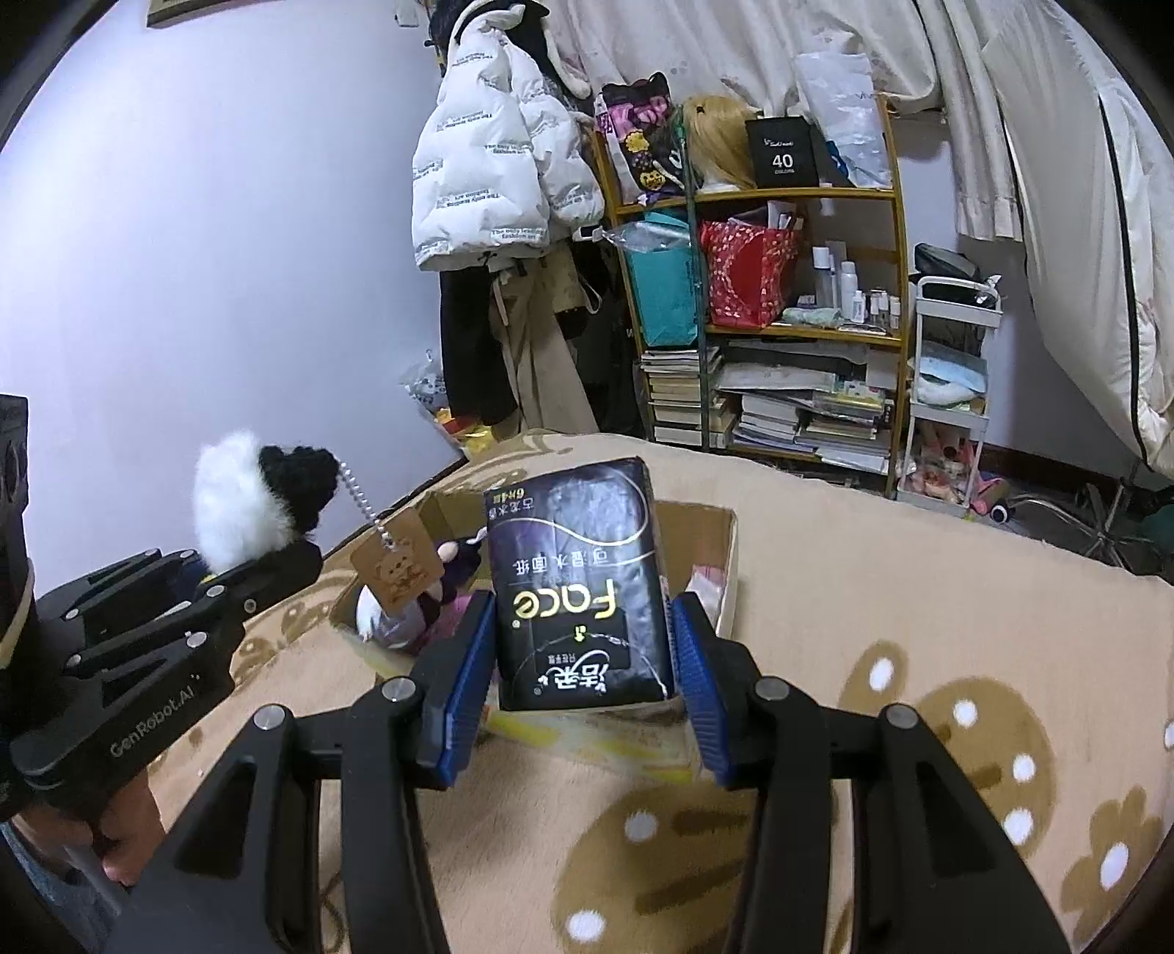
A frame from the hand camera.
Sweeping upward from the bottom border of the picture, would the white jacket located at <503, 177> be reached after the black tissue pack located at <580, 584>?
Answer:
yes
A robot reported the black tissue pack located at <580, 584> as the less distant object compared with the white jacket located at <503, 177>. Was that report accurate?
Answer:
yes
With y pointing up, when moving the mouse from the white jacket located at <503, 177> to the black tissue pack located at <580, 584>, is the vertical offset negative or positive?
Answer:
negative
